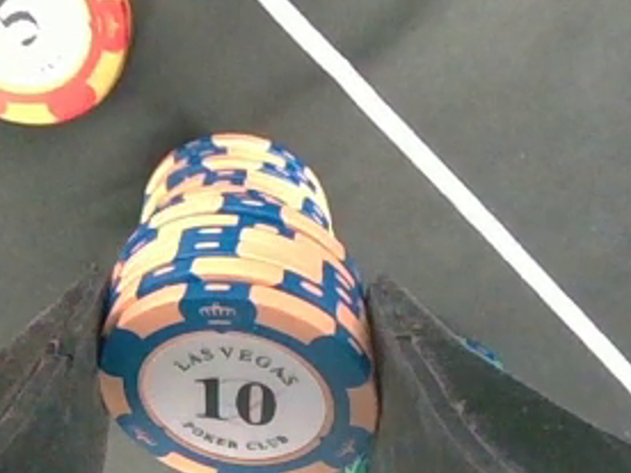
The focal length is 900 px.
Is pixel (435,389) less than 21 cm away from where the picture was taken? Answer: yep
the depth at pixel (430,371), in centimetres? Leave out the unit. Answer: 10.4
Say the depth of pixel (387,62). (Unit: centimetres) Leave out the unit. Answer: 17.4
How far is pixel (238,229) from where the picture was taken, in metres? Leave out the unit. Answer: 0.128
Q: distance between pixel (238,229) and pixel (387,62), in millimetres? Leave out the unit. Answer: 62
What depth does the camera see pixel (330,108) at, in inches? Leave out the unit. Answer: 7.1
